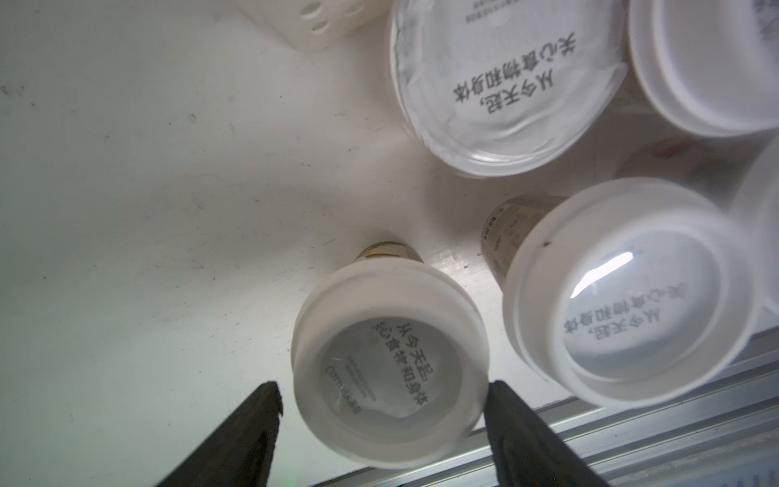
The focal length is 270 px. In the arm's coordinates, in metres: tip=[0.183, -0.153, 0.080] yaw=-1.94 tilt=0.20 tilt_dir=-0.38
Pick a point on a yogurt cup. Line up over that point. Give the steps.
Yogurt cup: at (634, 291)
Going straight down, the gripper lands at: (384, 295)
Gap right in the image ~ 0.085 m
Gap up in the image ~ 0.034 m
Image right, in the arm's axes = (cos(yaw), sin(yaw)) = (cos(-1.94), sin(-1.94)) = (-0.361, -0.933)
Image up, in the arm's axes = (-sin(yaw), cos(yaw)) = (0.933, -0.361)
Move = gap right * image right + gap up * image up = 0.085 * (-0.361, -0.933) + 0.034 * (0.933, -0.361) = (0.001, -0.092) m
Target = tip + move = (0.183, -0.153) + (0.001, -0.092) = (0.184, -0.245) m
Distance to move = sqrt(0.001**2 + (-0.092)**2) = 0.092 m
Lined up before moving (within 0.02 m)? 0.092 >= 0.02, so no
